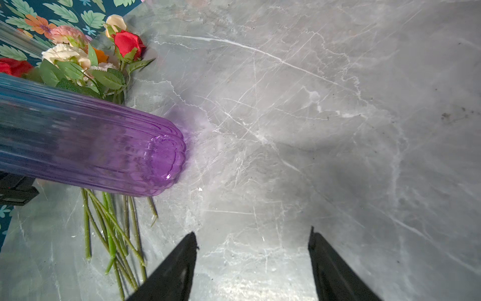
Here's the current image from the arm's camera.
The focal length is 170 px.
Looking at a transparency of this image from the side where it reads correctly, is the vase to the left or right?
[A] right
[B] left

[B] left

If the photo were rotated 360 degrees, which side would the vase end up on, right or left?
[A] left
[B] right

[A] left

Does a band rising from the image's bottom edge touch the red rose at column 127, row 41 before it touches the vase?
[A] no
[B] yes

[A] no

